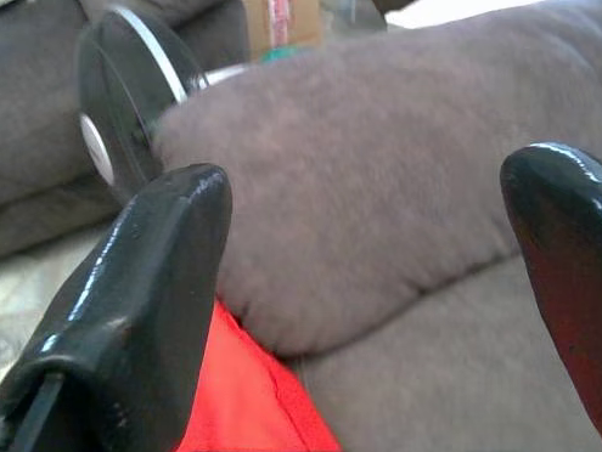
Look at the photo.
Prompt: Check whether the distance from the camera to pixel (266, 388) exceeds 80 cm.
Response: No

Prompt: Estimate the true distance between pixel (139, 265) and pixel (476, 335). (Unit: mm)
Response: 399 mm

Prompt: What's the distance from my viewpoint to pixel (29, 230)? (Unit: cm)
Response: 96.5 cm

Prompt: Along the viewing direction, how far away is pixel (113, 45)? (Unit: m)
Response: 0.605 m

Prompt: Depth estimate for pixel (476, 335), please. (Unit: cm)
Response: 41.6 cm

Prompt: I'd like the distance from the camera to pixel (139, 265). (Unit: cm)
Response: 6.3 cm

